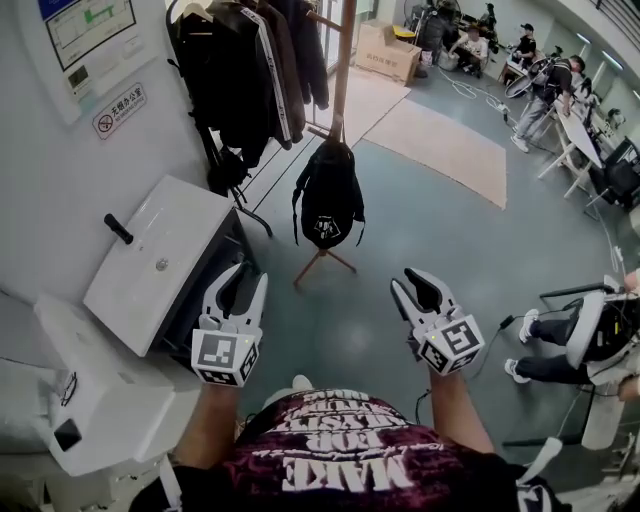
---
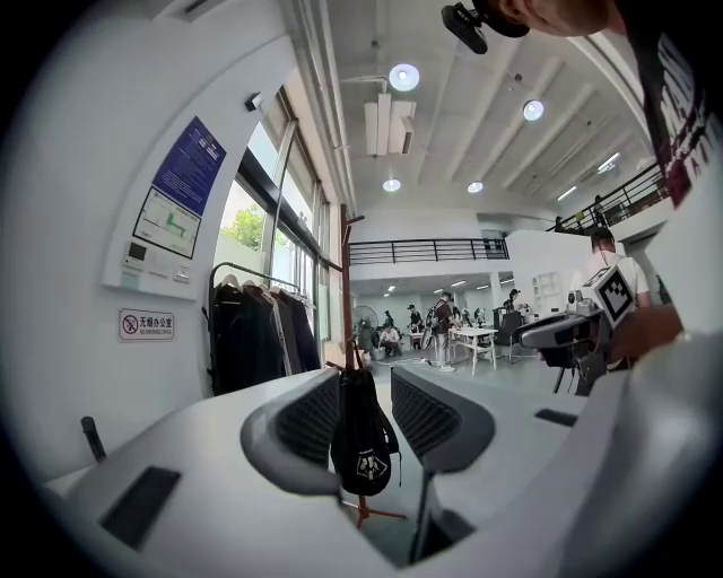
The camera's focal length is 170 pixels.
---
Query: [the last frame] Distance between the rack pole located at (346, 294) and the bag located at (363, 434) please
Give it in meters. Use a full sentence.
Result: Going straight from the rack pole located at (346, 294) to the bag located at (363, 434) covers 0.50 metres.
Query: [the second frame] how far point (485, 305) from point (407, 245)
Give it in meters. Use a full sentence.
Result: The estimated distance from point (407, 245) to point (485, 305) is 3.72 metres.
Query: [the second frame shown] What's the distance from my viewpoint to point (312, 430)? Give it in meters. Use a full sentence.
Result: Point (312, 430) appears at a camera distance of 0.06 metres.
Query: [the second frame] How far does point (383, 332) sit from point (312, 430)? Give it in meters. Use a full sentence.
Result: Between point (312, 430) and point (383, 332), the distance is 4.83 metres.
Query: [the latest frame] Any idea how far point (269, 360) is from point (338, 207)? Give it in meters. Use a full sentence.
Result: The vector from point (269, 360) to point (338, 207) has a length of 4.91 metres.
